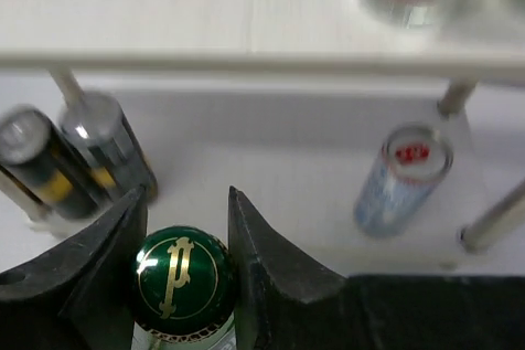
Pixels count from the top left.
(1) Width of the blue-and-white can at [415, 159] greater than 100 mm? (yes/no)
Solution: No
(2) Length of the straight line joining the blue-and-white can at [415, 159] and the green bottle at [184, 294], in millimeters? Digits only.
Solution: 281
